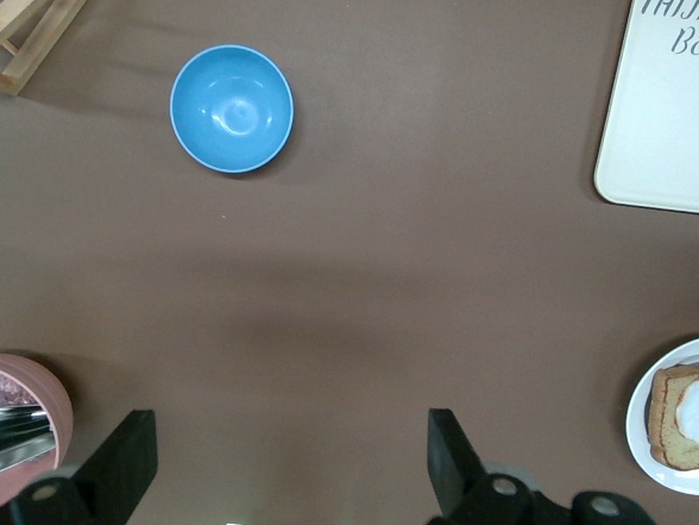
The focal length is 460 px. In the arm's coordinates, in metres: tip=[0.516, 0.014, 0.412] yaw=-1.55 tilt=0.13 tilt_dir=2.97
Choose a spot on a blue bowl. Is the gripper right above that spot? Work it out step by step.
Blue bowl: at (232, 107)
Going straight down, the gripper lands at: (322, 224)
Error right in the picture: about -0.101 m
Error up in the picture: about 0.141 m
Picture right, in the arm's axes = (cos(yaw), sin(yaw)) = (cos(-1.55), sin(-1.55)) = (0.021, -1.000)
Picture up, in the arm's axes = (-sin(yaw), cos(yaw)) = (1.000, 0.021)
Move = error right * picture right + error up * picture up = -0.101 * (0.021, -1.000) + 0.141 * (1.000, 0.021) = (0.139, 0.104) m
Goal = tip + move = (0.516, 0.014) + (0.139, 0.104) = (0.655, 0.118) m
Length of the move = sqrt(0.139^2 + 0.104^2) = 0.174 m
Lined up (within 0.02 m)? 0.174 >= 0.02, so no
